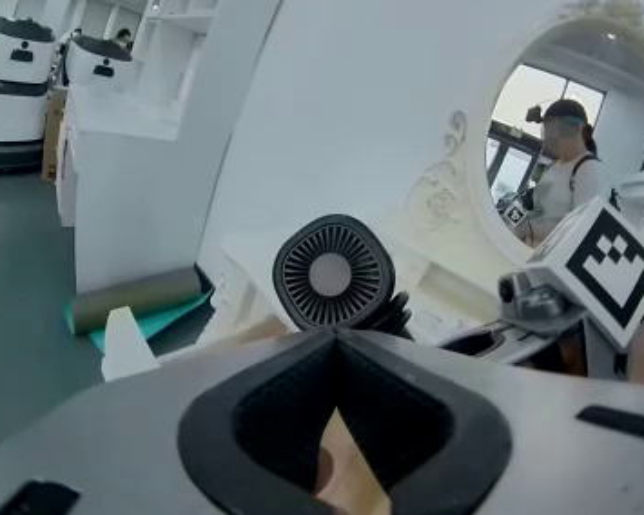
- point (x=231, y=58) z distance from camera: 869 millimeters
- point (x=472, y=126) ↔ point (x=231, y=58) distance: 926 millimeters
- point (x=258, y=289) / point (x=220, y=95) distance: 912 millimeters
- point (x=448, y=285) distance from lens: 578 millimeters
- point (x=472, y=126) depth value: 548 millimeters
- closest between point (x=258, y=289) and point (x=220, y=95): point (x=258, y=289)
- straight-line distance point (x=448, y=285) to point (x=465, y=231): 147 millimeters
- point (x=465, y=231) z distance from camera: 618 millimeters
